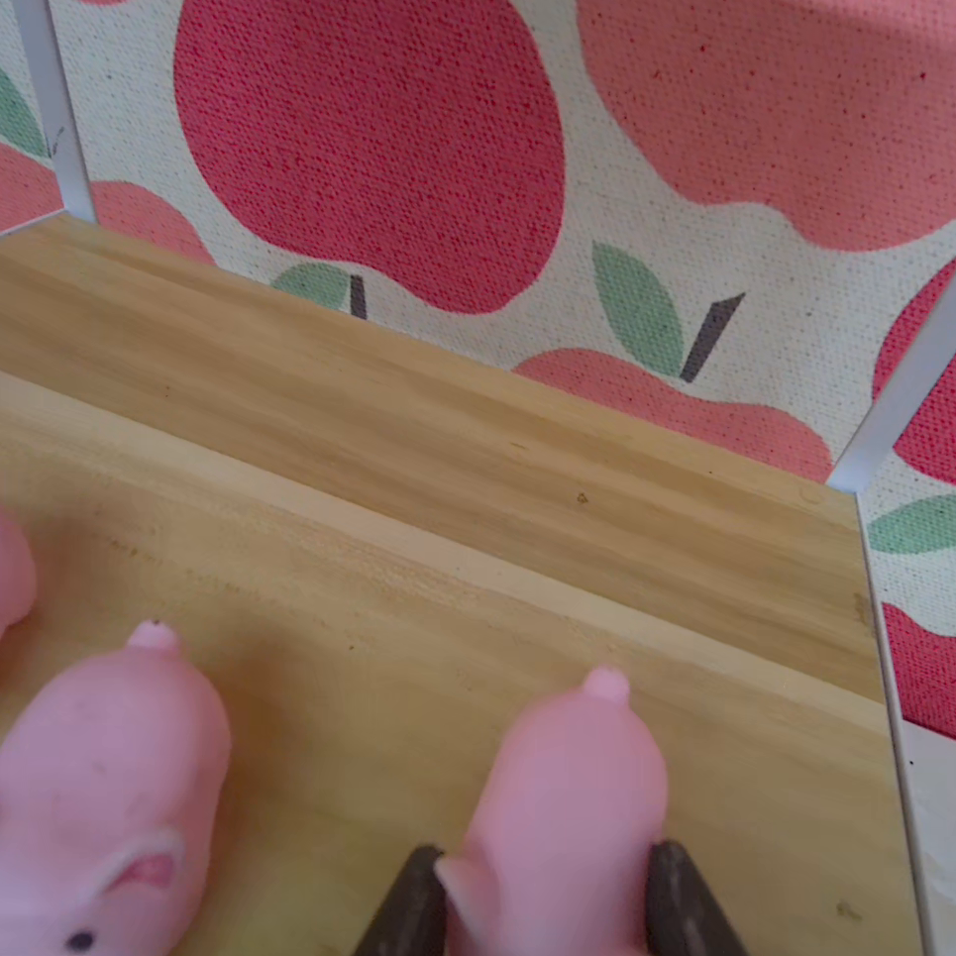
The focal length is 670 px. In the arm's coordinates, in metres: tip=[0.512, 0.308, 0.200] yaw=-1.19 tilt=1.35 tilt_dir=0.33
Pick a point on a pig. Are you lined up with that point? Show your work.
Pig: at (68, 863)
Where the gripper would land, going straight down: (536, 878)
Offset right in the image ≈ -0.059 m
Offset up in the image ≈ -0.004 m
Image right, in the arm's axes = (cos(yaw), sin(yaw)) = (cos(-1.19), sin(-1.19)) = (0.372, -0.928)
Image up, in the arm's axes = (-sin(yaw), cos(yaw)) = (0.928, 0.372)
Move = offset right × image right + offset up × image up = -0.059 × (0.372, -0.928) + (-0.004) × (0.928, 0.372) = (-0.026, 0.053) m
New position = tip + move = (0.512, 0.308) + (-0.026, 0.053) = (0.486, 0.361) m
Length of the move = √((-0.026)² + 0.053²) = 0.059 m
Lined up (within 0.02 m)? 0.059 ≥ 0.02, so no
